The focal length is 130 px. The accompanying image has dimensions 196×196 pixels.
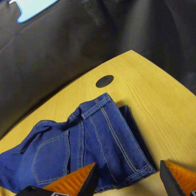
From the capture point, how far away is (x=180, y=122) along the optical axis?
6.69 inches

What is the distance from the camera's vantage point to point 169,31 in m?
0.431

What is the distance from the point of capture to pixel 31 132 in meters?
0.292

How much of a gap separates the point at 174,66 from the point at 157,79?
40.2 cm

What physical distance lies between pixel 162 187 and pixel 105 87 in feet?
0.975

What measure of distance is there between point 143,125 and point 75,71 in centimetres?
38.5

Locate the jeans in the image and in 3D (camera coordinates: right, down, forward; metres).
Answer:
(80, 144), at (-0.037, 0.099, 0.226)

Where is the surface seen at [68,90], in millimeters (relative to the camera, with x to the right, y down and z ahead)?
(-108, -34, 461)

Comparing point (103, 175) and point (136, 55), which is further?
point (136, 55)

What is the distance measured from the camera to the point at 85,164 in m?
0.186

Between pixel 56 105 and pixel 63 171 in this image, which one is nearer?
pixel 63 171

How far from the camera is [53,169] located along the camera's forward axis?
0.211 m

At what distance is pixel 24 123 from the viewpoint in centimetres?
51.0

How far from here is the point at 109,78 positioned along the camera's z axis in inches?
14.92

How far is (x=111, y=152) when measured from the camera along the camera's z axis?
0.571ft

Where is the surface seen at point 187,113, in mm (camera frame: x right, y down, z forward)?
(150, 27, 173)

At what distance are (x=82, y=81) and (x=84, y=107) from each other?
0.764 ft

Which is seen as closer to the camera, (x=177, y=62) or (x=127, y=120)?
(x=127, y=120)
